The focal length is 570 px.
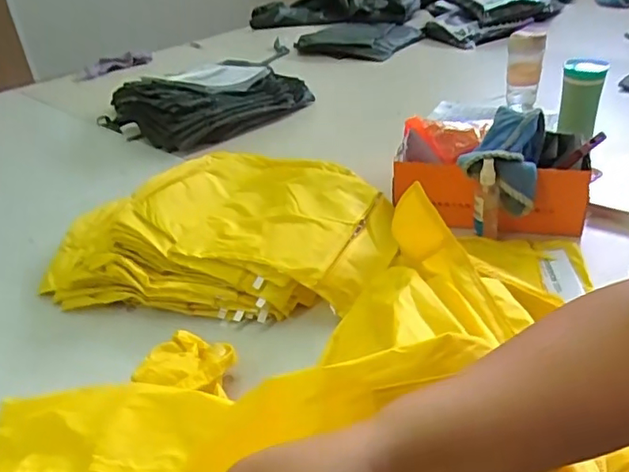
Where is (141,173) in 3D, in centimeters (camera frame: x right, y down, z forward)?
(-36.0, -12.9, 119.8)

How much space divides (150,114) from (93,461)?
0.959 metres

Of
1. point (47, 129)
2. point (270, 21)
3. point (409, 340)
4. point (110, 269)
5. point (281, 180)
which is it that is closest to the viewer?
point (409, 340)

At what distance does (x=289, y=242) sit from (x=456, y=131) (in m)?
0.430

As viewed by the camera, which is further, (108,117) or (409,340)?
(108,117)

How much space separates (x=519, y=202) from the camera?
2.917ft

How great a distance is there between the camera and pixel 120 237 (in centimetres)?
86.5

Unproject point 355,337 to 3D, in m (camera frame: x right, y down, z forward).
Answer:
(0.048, 0.119, 0.659)

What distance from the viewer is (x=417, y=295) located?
60.7 cm

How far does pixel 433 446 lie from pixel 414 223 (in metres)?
0.446

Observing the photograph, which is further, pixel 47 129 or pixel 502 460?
pixel 47 129

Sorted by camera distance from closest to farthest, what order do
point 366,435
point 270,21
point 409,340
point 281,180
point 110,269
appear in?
point 366,435 → point 409,340 → point 110,269 → point 281,180 → point 270,21

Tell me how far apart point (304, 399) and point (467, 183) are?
627 millimetres

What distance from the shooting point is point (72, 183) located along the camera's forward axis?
116.8 cm

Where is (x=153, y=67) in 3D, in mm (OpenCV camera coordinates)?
(-561, -586, 2002)

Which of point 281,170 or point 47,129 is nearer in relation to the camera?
point 281,170

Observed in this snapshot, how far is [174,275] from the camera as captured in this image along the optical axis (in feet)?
2.719

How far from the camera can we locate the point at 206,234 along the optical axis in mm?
881

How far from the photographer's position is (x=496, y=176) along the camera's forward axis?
878 millimetres

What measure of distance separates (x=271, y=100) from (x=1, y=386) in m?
0.998

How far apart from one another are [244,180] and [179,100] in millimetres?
428

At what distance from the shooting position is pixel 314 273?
30.53 inches

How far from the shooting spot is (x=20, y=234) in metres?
1.053
